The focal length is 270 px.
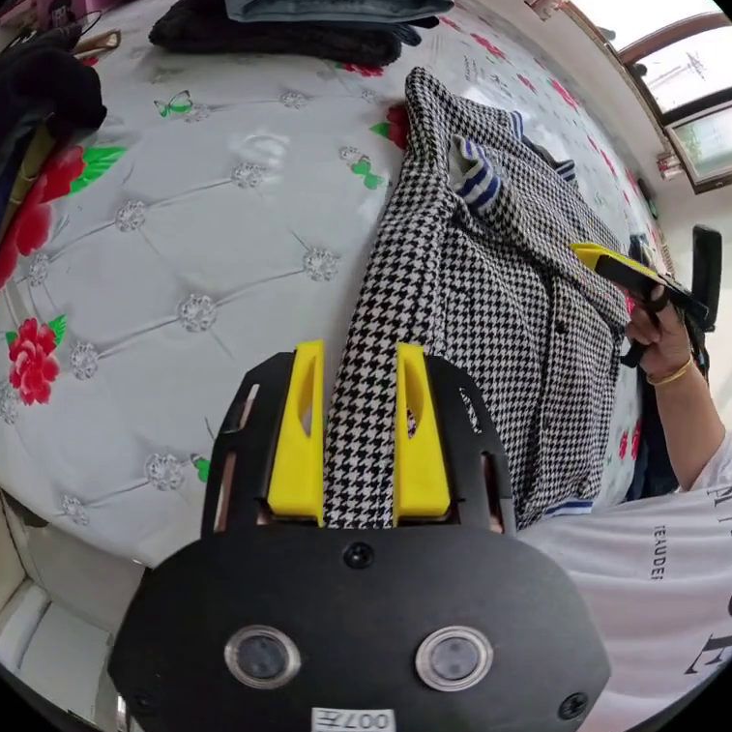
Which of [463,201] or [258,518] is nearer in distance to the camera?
[258,518]

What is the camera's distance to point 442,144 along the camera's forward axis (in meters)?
0.246

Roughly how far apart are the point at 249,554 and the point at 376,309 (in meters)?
0.198

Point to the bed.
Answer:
[187, 260]

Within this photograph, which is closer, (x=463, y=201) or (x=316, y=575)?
(x=316, y=575)

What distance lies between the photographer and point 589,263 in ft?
1.121

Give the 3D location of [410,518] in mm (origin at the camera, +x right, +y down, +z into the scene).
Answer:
(12, 41, 66)

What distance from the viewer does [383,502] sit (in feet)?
0.709

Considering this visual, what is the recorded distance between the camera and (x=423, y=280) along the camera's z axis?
0.738ft

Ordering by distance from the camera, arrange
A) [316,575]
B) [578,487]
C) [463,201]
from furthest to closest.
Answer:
[578,487] > [463,201] > [316,575]

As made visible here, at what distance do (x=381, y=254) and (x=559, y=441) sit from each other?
35.6cm

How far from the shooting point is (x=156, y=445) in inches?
6.58

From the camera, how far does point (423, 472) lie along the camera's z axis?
7.3 centimetres

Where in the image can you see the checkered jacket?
[487, 278]

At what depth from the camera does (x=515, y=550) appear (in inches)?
1.90

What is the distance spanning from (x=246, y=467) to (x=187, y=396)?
0.149 meters

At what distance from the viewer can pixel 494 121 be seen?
0.285 meters

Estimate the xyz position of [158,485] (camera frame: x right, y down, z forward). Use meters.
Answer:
(-0.160, 0.096, 0.164)

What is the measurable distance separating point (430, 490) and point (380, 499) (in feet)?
0.546
